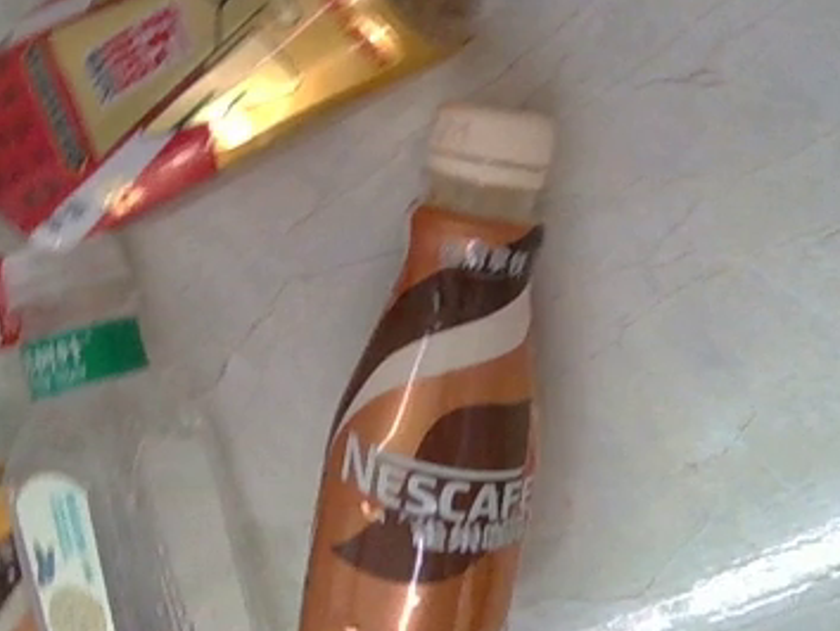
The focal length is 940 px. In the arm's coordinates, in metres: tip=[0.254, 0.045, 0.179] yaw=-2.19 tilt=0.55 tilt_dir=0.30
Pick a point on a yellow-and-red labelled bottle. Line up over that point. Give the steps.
Yellow-and-red labelled bottle: at (207, 46)
Going straight down, the gripper lands at: (693, 242)
Error right in the picture ≈ -0.103 m
Error up in the picture ≈ 0.052 m
Picture right, in the arm's axes = (cos(yaw), sin(yaw)) = (cos(-2.19), sin(-2.19)) = (-0.580, -0.814)
Picture up, in the arm's axes = (-sin(yaw), cos(yaw)) = (0.814, -0.580)
Move = error right × picture right + error up × picture up = -0.103 × (-0.580, -0.814) + 0.052 × (0.814, -0.580) = (0.102, 0.054) m
Target = tip + move = (0.254, 0.045) + (0.102, 0.054) = (0.356, 0.099) m
Distance to move = √(0.102² + 0.054²) = 0.115 m
Lined up to begin with (within 0.02 m)? 0.115 ≥ 0.02, so no
